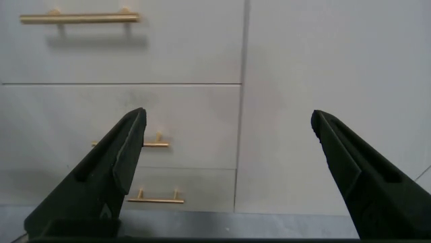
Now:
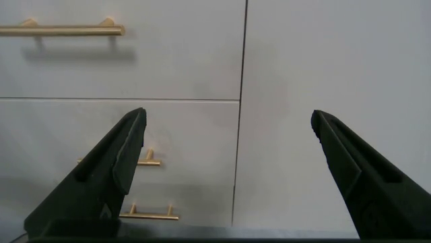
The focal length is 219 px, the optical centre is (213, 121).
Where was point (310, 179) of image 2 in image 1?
[308, 164]
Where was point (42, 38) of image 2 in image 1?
[65, 26]
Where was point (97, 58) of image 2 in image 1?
[113, 45]
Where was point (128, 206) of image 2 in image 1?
[135, 192]
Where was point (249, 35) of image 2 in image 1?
[250, 22]
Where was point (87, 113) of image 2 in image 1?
[101, 98]
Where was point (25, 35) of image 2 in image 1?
[51, 23]
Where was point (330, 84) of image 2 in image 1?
[324, 68]
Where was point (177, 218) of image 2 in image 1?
[182, 201]
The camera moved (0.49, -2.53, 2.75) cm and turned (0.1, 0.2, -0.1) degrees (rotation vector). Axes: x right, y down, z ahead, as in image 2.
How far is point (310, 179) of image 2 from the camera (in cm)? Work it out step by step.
In image 1: (308, 164)
Lens distortion: small
With the camera's turn undone = (308, 164) rotated by (-0.1, -0.2, 0.1) degrees = (307, 164)
Shift in y = 164 - 179 = -15 px
Pixels from centre = 164 - 121 = 43 px
Depth = (focal length * move down - pixels from centre * move ahead) / shift = (219 * (-2.53) - 43 * 2.75) / (-15) = (-554.07 - 118.25) / (-15) = -672.32 / (-15) = 44.8 cm
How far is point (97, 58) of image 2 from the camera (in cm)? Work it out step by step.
In image 1: (113, 45)
Lens distortion: small
With the camera's turn undone = (113, 45) rotated by (-0.1, -0.2, 0.1) degrees = (112, 45)
Shift in x = 112 - 97 = 15 px
Pixels from centre = 112 - 213 = -101 px
Depth = (focal length * move right - pixels from centre * move ahead) / shift = (219 * 0.49 - (-101) * 2.75) / 15 = (107.31 - (-277.75)) / 15 = 385.06 / 15 = 25.7 cm
